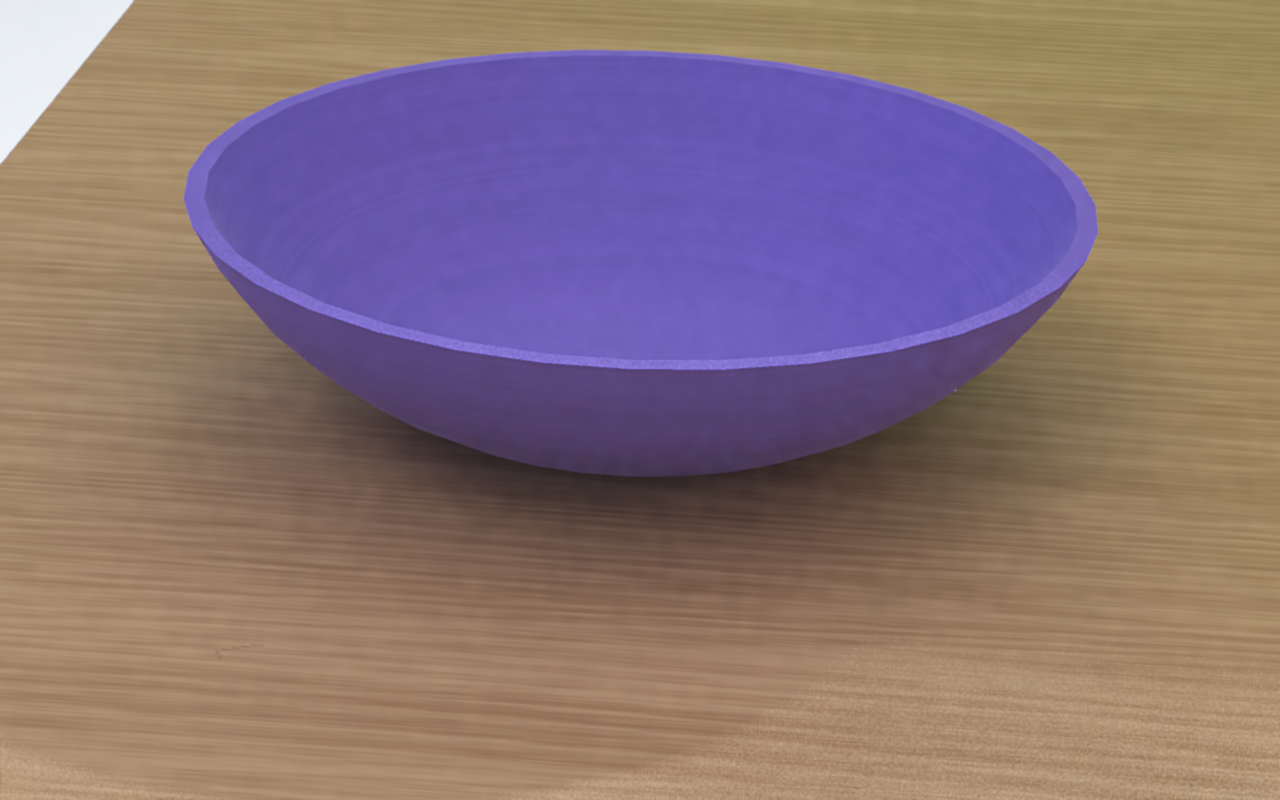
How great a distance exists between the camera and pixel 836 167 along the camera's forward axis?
0.50 m

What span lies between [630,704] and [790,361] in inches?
2.01

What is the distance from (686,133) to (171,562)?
142 mm

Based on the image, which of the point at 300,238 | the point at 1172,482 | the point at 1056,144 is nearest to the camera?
the point at 1172,482

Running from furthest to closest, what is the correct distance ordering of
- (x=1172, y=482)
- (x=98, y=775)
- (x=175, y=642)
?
1. (x=1172, y=482)
2. (x=175, y=642)
3. (x=98, y=775)

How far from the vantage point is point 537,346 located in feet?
1.54

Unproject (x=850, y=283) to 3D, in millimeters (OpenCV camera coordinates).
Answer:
(34, -19, 488)

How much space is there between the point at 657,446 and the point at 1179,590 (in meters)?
0.07

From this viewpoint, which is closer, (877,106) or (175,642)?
(175,642)

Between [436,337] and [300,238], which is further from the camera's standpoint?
[300,238]

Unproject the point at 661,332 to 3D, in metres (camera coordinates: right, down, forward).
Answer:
(0.003, -0.011, 0.477)

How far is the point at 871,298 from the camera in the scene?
1.586 ft

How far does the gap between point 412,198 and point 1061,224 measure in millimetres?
109

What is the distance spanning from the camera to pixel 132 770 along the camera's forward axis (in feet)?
1.18

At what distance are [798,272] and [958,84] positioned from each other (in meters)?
0.13

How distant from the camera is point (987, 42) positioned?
2.091 feet

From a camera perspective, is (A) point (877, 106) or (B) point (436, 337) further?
(A) point (877, 106)

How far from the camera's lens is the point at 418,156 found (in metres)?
0.50

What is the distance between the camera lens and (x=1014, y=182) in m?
0.47

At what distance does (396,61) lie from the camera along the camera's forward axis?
61.2 centimetres

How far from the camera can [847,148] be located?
19.76 inches

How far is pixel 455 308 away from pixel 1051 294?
4.21 inches

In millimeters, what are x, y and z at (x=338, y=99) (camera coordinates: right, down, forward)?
(-49, -49, 491)
